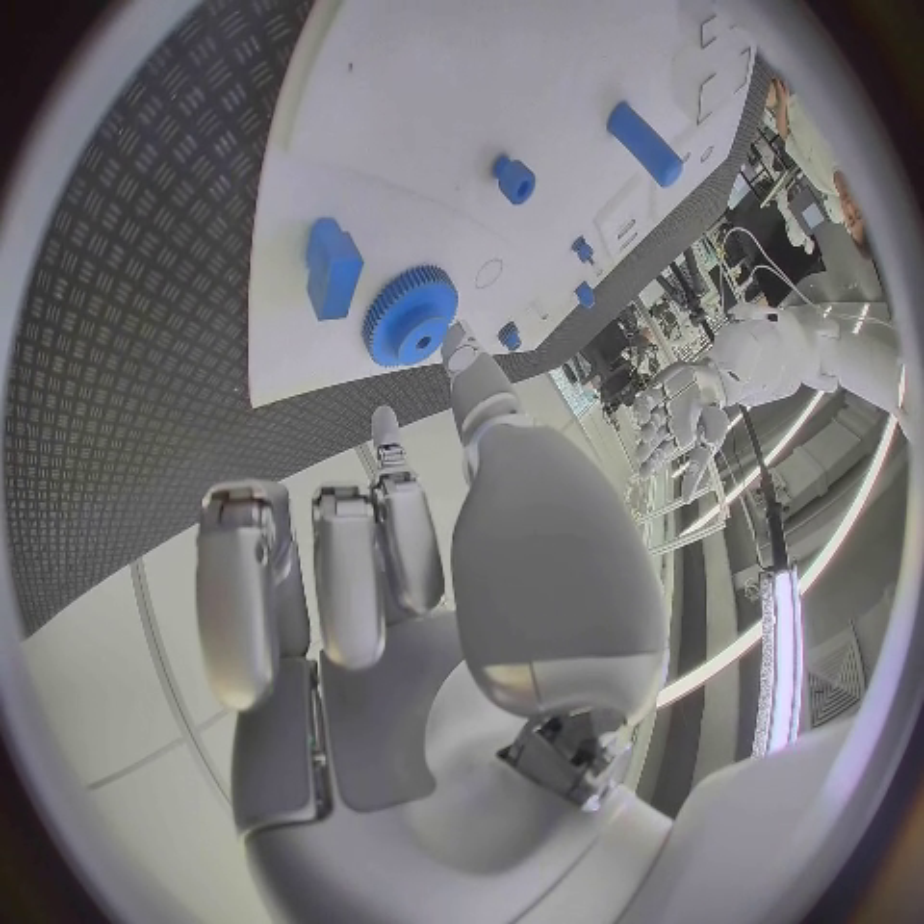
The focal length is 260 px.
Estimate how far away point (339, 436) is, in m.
0.24
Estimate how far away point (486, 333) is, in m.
0.25
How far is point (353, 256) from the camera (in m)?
0.07
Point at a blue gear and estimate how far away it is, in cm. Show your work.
Position in the image: (412, 316)
Opposite edges: (372, 356), (449, 279)
Size in the image = sqrt((449 - 372)**2 + (356 - 279)**2) = 109 px
Actual size ~ 5.8 cm
Distance = focal length * actual size / size in the image = 260 * 5.8 / 109 = 13.8 cm
